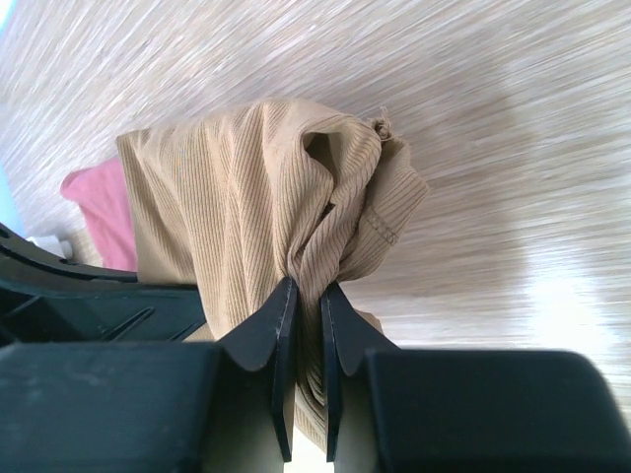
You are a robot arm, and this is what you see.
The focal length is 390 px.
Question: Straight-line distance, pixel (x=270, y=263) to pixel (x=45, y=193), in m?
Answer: 0.654 metres

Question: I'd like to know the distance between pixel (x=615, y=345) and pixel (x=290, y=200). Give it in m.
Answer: 0.193 metres

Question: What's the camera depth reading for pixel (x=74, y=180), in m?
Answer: 0.425 metres

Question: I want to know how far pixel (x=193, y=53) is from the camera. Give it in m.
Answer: 0.343 metres

